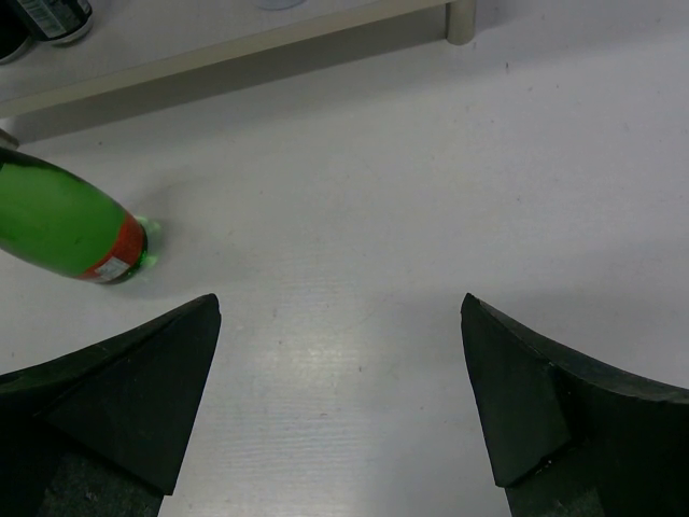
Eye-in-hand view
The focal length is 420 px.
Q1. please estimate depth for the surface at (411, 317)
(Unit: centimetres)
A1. The depth at the surface at (411, 317) is 28.5 centimeters.

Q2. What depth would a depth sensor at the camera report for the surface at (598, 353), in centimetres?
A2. Looking through the camera, the surface at (598, 353) is about 25.5 centimeters away.

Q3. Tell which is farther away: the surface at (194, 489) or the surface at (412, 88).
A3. Looking at the surface at (194, 489) and the surface at (412, 88), the one further back is the surface at (412, 88).

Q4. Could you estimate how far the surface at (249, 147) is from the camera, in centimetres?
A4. The picture puts the surface at (249, 147) at a depth of 36.6 centimeters.

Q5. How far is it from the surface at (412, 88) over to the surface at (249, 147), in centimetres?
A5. The distance separating the surface at (412, 88) and the surface at (249, 147) is roughly 14.8 centimeters.

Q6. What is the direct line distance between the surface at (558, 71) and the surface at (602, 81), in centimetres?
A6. A string stretched from the surface at (558, 71) to the surface at (602, 81) would measure 3.3 centimeters.

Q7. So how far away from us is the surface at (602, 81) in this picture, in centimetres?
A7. Relative to the camera, the surface at (602, 81) sits at a depth of 32.3 centimeters.

